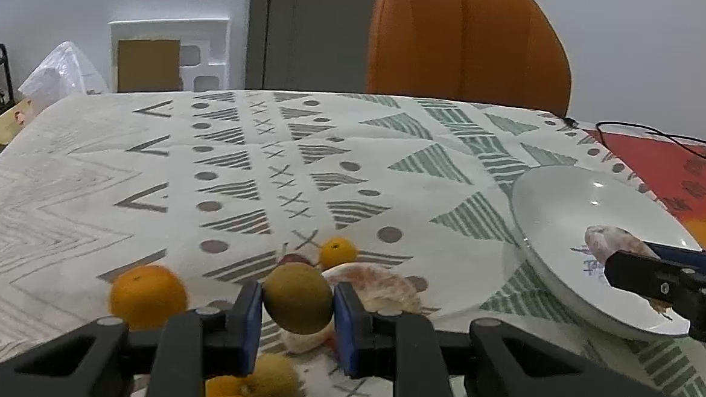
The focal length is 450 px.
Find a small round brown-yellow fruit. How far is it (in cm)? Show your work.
Pixel: (296, 288)
Endpoints: (297, 262), (297, 332)
Size in pixels = 332 - 262 = 70 px
Real size ≈ 2.3 cm
Distance = focal length × real size / size in pixels = 450 × 2.3 / 70 = 14.8 cm
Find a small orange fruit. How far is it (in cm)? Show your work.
Pixel: (336, 250)
Endpoints: (318, 256), (356, 246)
Size in pixels = √((356 - 318)² + (256 - 246)²) = 39 px
Real size ≈ 2.5 cm
Distance = focal length × real size / size in pixels = 450 × 2.5 / 39 = 28.8 cm
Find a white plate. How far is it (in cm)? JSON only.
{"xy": [554, 200], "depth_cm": 35.6}
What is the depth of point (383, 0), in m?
0.720
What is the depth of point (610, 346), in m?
0.245
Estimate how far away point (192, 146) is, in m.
0.411
